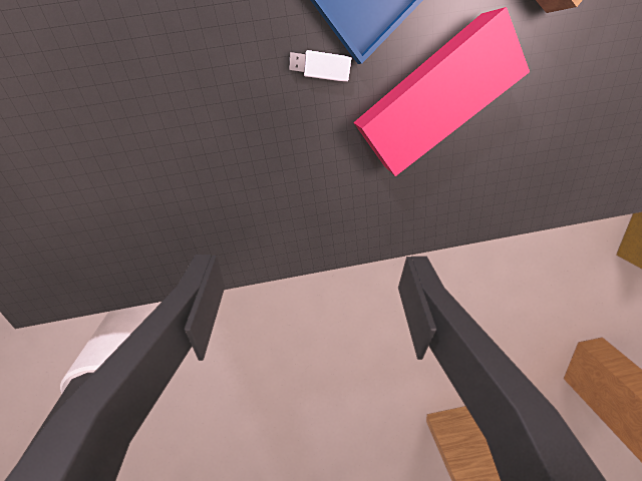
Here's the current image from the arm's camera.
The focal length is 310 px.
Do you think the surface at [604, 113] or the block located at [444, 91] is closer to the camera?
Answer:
Closer: the block located at [444, 91]
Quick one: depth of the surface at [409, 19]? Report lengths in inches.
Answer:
Roughly 9.3 in from the viewpoint.
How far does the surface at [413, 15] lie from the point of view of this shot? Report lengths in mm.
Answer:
Maybe 236 mm.
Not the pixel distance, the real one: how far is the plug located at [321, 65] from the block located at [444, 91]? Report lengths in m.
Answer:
Approximately 0.097 m.
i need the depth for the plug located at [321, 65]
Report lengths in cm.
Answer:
The plug located at [321, 65] sits about 23.7 cm away.
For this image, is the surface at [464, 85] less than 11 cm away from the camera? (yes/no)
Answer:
no
